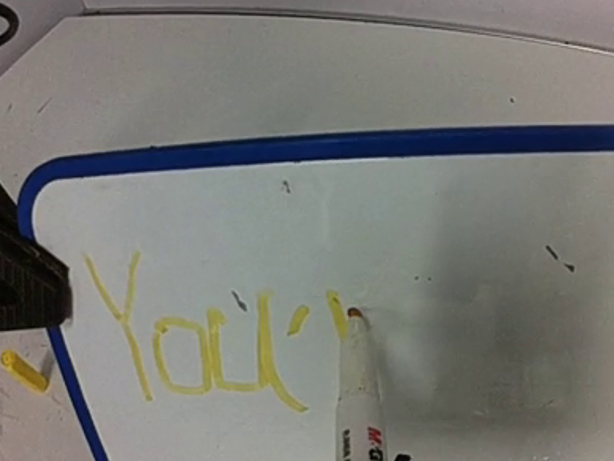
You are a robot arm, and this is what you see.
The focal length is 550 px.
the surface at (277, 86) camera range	49.6 cm.
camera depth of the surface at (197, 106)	49.9 cm.
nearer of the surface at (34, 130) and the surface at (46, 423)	The surface at (46, 423).
